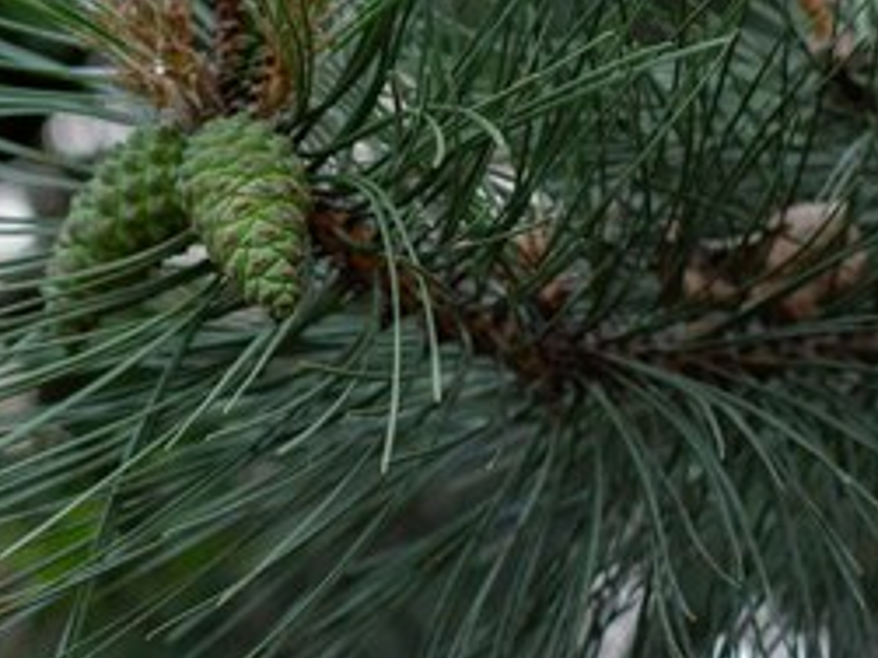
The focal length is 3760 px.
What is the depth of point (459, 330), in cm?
106.4
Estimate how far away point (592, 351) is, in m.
1.098
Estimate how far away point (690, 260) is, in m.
1.120
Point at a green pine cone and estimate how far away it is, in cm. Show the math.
Location: (250, 208)
Edge pixels: (222, 120), (285, 313)
Size in the image = √((285 − 222)² + (313 − 120)²) = 203 px
True size ≈ 5.2 cm
Distance from the camera = focal length × true size / size in the image = 3760 × 5.2 / 203 = 96.3 cm
